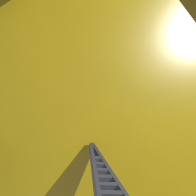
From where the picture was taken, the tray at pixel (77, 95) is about 0.12 m away.
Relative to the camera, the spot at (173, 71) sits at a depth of 0.13 m.
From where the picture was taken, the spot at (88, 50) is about 0.13 m away.
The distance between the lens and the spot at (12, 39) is 0.12 m.
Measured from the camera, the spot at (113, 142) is 0.12 m away.
